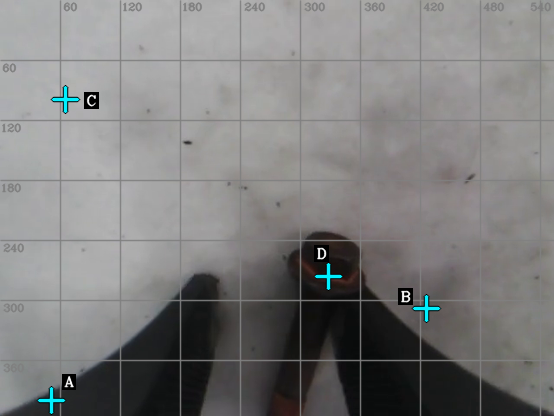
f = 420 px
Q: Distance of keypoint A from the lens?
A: About 2.4 inches.
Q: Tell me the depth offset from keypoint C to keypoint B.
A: Close to 0.8 inches.
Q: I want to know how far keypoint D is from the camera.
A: Close to 4.3 inches.
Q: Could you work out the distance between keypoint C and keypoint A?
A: Straight line: 3.0 inches.
